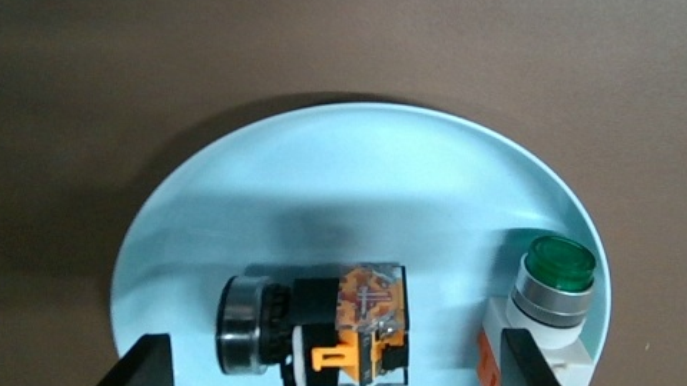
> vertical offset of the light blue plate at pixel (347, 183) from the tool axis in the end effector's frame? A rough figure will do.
4 cm up
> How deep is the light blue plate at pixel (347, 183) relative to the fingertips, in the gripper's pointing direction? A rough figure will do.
4 cm
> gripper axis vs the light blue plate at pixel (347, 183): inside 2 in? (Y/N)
Y
